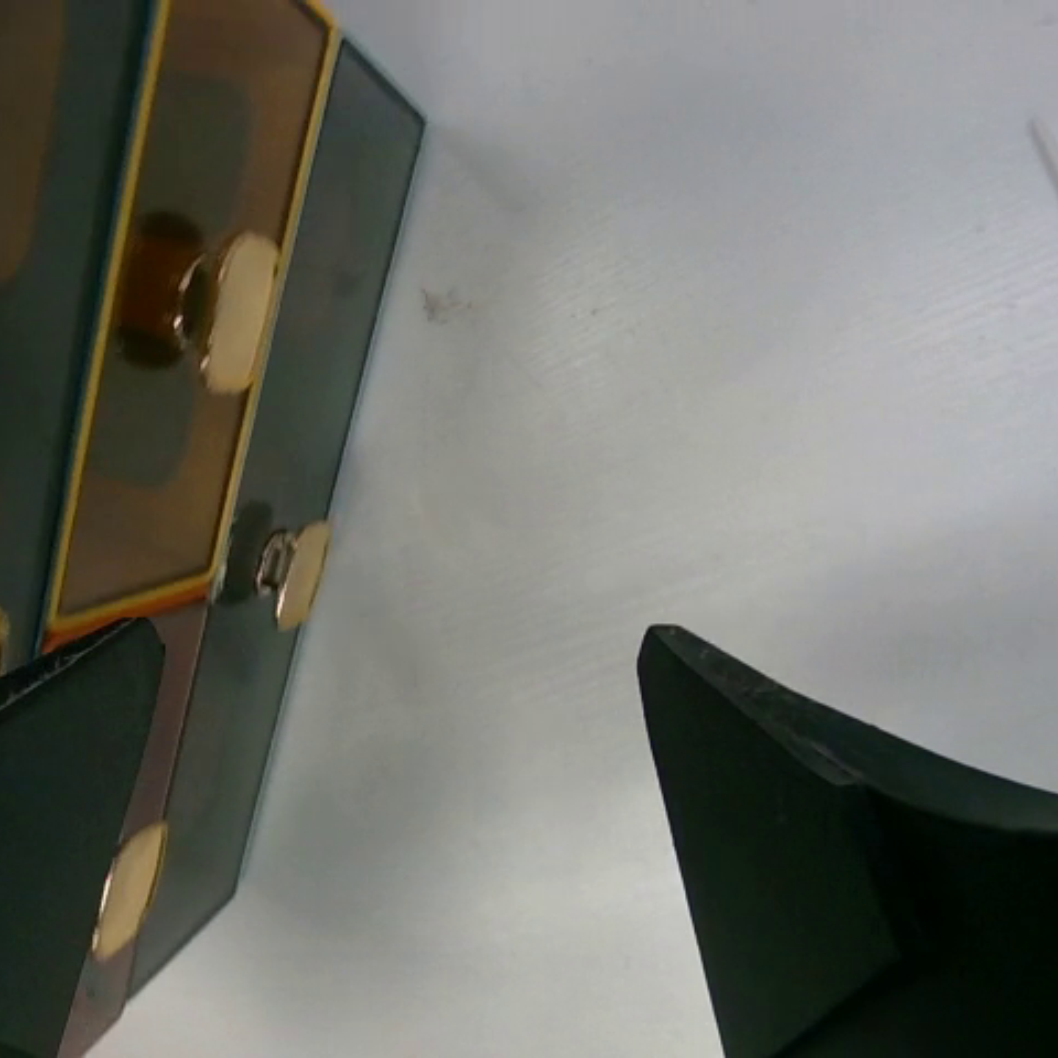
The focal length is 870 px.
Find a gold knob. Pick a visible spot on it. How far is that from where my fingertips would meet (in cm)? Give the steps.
Where the fingertips would meet: at (398, 641), depth: about 14.9 cm
Gold knob: at (133, 880), depth: about 26.4 cm
Forward = object depth - fingertip depth = 26.4 - 14.9 = 11.5 cm
Right of the fingertips: about -8.6 cm
Down from the fingertips: about 8.7 cm
Distance = sqrt(forward^2 + right^2 + down^2) = sqrt(11.5^2 + (-8.6)^2 + 8.7^2) = 16.8 cm
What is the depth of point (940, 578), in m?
0.278
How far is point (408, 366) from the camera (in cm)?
32.6
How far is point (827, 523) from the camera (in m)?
0.287
